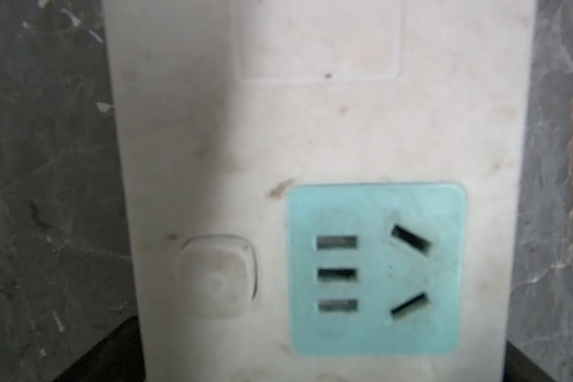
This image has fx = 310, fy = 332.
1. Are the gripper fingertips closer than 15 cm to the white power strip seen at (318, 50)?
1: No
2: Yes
2
